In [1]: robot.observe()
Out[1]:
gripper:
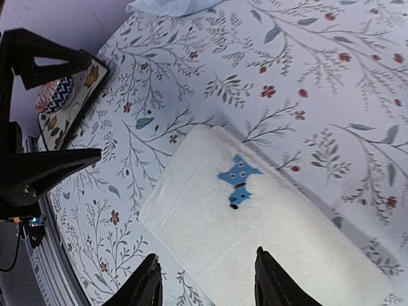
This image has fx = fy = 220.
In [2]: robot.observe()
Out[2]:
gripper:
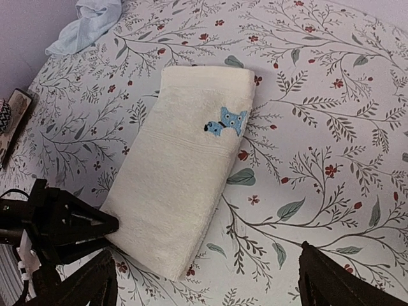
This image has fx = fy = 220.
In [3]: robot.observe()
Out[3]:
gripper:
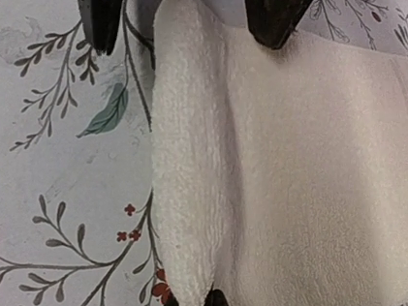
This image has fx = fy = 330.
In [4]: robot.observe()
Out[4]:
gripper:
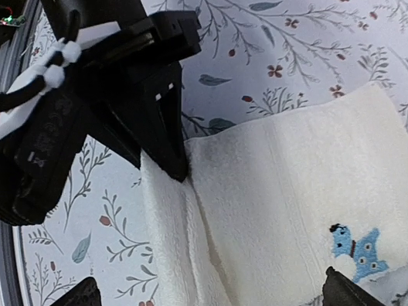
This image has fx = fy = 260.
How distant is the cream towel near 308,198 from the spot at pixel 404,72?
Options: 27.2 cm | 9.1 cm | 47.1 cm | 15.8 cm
15.8 cm

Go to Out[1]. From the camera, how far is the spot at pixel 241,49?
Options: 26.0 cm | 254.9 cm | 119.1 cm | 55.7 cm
26.0 cm

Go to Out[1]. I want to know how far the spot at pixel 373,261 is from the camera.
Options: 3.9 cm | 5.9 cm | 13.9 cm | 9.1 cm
13.9 cm

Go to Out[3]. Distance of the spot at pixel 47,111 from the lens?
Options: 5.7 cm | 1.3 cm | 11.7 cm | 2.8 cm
11.7 cm

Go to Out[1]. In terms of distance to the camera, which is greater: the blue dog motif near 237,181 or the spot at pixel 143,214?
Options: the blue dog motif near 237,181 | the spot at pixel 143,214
the spot at pixel 143,214

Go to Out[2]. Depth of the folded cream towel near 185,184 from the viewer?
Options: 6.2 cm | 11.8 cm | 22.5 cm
22.5 cm

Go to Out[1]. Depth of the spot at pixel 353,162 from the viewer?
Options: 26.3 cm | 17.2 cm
17.2 cm

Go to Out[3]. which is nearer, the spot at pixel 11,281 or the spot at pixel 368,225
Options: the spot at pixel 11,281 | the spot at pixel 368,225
the spot at pixel 11,281

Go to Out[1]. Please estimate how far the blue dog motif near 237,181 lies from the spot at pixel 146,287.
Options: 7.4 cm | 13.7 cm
13.7 cm

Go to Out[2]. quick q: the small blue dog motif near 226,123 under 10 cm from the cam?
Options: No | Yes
No

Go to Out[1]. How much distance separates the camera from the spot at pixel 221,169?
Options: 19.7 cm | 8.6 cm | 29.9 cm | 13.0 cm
19.7 cm

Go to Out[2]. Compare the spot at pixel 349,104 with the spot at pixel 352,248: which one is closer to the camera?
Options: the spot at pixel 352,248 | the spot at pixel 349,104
the spot at pixel 352,248

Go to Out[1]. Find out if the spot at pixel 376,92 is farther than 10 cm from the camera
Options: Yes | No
Yes

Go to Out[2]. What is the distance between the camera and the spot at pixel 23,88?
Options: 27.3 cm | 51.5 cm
51.5 cm

